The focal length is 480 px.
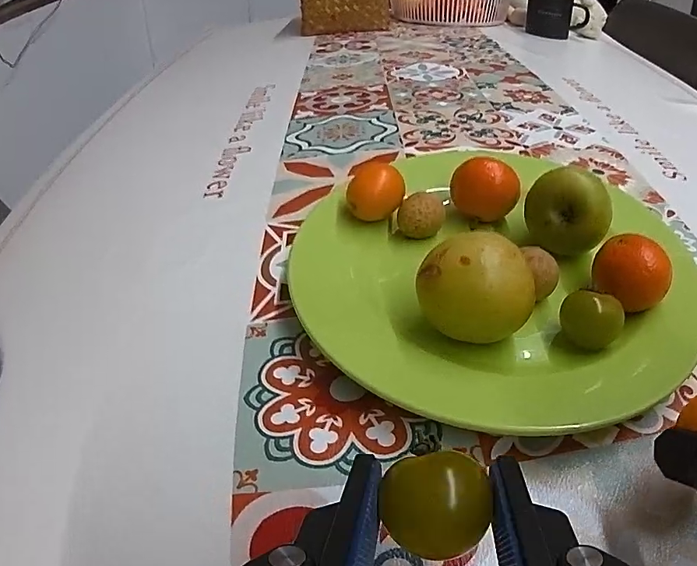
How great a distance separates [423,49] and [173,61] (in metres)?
0.465

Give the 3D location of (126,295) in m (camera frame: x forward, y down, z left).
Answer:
(0.274, 0.004, 0.138)

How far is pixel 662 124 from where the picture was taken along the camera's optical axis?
433 mm

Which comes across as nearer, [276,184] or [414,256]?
[414,256]

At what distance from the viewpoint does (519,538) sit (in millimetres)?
75

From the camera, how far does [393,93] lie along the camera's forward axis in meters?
0.492

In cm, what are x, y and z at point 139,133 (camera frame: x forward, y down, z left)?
(49.6, -17.5, 24.3)

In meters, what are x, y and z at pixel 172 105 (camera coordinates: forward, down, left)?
(0.559, -0.230, 0.231)

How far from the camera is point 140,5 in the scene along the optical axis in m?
1.540

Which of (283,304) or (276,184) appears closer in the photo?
(283,304)

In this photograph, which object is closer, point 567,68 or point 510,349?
point 510,349

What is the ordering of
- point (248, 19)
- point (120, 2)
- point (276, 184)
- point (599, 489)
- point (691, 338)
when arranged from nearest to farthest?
1. point (599, 489)
2. point (691, 338)
3. point (276, 184)
4. point (120, 2)
5. point (248, 19)

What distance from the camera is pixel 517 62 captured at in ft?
1.958

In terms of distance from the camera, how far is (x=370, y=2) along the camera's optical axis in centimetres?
75.8

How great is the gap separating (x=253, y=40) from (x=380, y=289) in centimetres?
77.0

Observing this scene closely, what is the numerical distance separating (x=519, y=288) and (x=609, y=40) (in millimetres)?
905

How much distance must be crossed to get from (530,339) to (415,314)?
0.056m

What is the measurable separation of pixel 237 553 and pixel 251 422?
2.30 inches

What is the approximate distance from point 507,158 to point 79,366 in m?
0.299

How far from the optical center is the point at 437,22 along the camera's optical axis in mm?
816

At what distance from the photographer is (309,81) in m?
0.555

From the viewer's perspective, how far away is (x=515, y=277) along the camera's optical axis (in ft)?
0.608

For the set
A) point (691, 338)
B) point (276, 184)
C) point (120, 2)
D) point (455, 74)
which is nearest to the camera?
point (691, 338)
